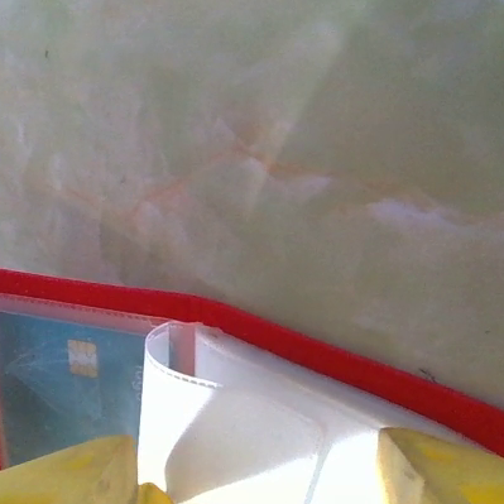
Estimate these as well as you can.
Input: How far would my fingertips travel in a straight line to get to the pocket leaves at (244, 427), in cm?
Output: ~1.9 cm
